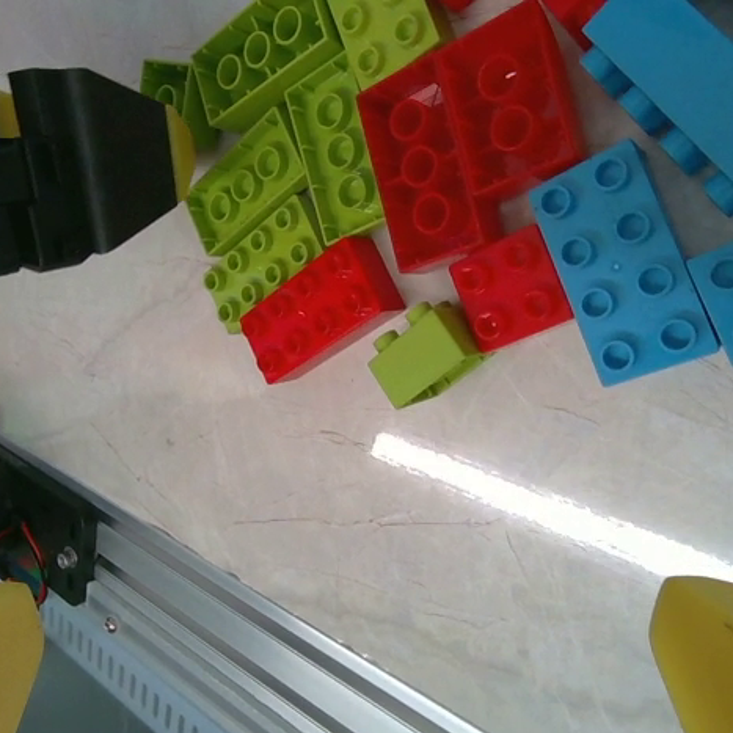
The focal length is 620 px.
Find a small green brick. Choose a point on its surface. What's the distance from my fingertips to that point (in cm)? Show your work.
Where the fingertips would meet: pixel (343, 611), depth ≈ 9.3 cm
Small green brick: pixel (427, 353), depth ≈ 19.8 cm
Ahead = object depth − fingertip depth = 19.8 − 9.3 = 10.5 cm
Right of the fingertips ≈ 2.9 cm
Down from the fingertips ≈ -4.3 cm
Total distance = √(ahead² + right² + down²) = √(10.5² + 2.9² + (-4.3)²) = 11.7 cm
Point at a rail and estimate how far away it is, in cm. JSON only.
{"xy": [153, 581], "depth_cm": 35.1}
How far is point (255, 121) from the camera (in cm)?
25.9
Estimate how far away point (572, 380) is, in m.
0.20
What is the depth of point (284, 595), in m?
0.29
